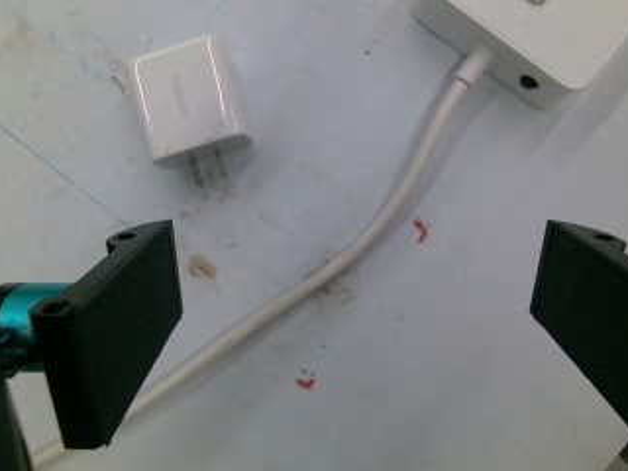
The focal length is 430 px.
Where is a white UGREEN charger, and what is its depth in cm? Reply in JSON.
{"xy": [191, 112], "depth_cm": 19.3}
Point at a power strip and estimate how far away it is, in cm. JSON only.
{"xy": [552, 40], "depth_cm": 18.3}
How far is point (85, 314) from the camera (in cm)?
6.7
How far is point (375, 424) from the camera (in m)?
0.217
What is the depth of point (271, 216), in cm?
21.9
